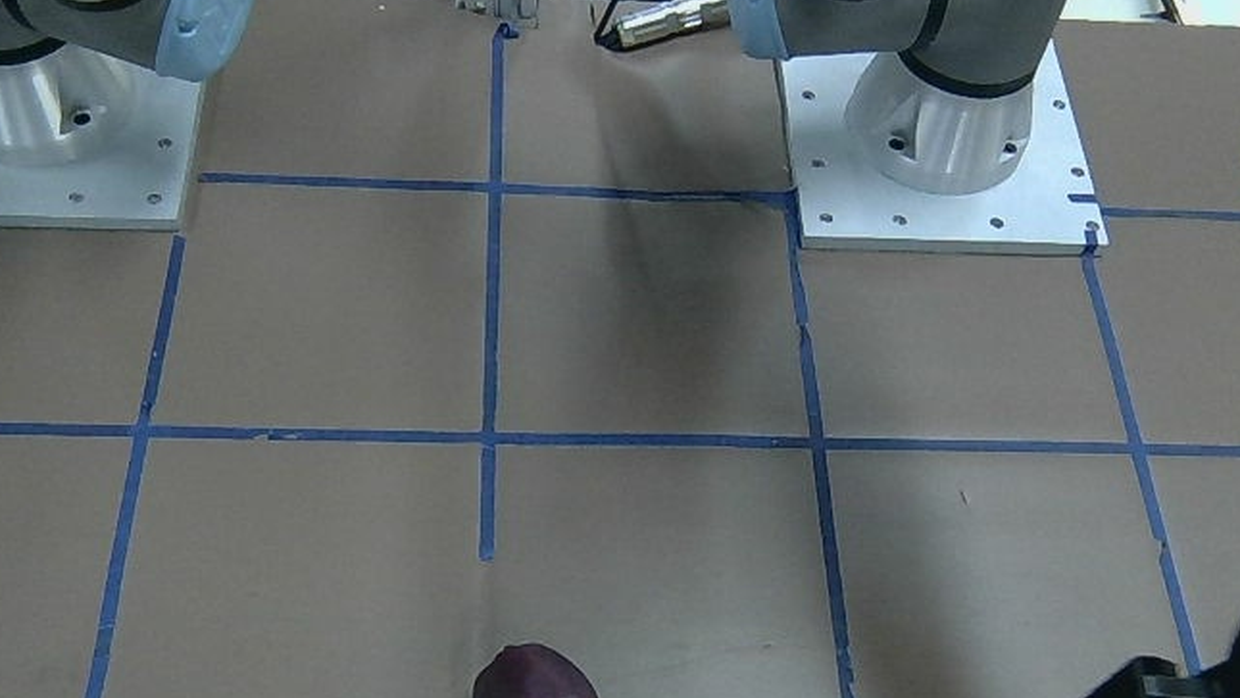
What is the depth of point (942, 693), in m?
0.887
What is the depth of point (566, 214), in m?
1.086
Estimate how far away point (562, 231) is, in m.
1.074
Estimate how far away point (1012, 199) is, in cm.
109.5
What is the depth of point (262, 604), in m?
0.898
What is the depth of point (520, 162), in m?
1.105
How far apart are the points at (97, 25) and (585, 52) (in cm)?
43.1
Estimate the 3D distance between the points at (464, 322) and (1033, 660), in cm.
48.2
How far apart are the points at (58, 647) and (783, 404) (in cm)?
53.2
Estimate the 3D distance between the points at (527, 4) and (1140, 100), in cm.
54.6
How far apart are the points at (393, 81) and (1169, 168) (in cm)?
67.0
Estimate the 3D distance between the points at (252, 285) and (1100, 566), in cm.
66.2
